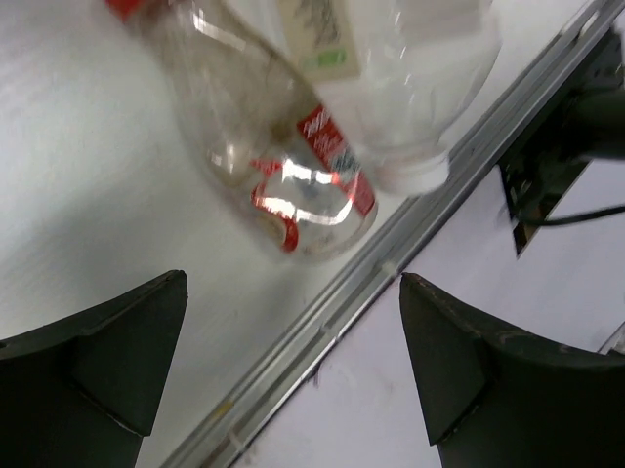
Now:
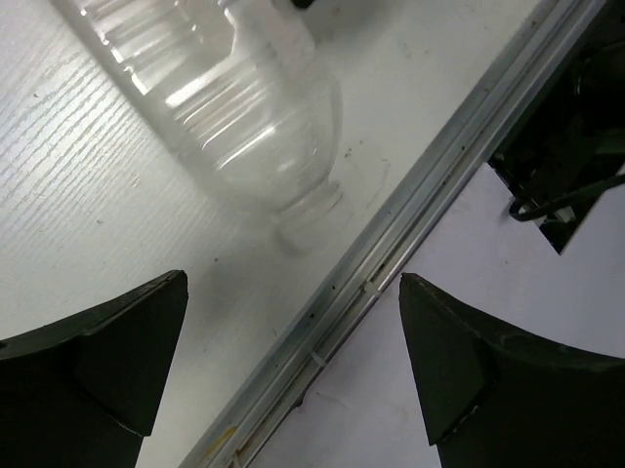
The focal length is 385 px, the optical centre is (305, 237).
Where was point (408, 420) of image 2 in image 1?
[392, 397]
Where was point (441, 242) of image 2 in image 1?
[451, 232]
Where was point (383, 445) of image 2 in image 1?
[369, 420]
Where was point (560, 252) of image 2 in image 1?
[518, 256]
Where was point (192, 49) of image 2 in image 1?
out of view
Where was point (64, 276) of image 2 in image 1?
[103, 204]
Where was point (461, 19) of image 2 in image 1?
[503, 33]
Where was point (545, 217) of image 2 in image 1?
[516, 225]
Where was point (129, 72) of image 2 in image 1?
out of view
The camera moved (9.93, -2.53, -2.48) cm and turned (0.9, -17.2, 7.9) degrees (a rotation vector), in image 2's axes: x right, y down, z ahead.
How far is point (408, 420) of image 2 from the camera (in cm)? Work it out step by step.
Same point in image 1: (392, 397)
Lens distortion: small
Without the rotation = (392, 397) rotated by (-0.9, 17.2, -7.9) degrees = (554, 402)
Disparity in x = 554 - 408 = 146 px
Pixels from centre = 554 - 305 = 249 px
Depth = (focal length * move right - pixels from centre * move ahead) / disparity = (385 * 9.93 - 249 * (-2.48)) / 146 = (3823.05 - (-617.52)) / 146 = 4440.57 / 146 = 30.4 cm
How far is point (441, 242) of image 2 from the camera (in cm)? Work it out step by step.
Same point in image 1: (451, 232)
Lens distortion: small
Without the rotation = (451, 232) rotated by (-0.9, 17.2, -7.9) degrees = (603, 205)
Disparity in x = 603 - 441 = 162 px
Pixels from centre = 603 - 305 = 298 px
Depth = (focal length * move right - pixels from centre * move ahead) / disparity = (385 * 9.93 - 298 * (-2.48)) / 162 = (3823.05 - (-739.04)) / 162 = 4562.09 / 162 = 28.2 cm
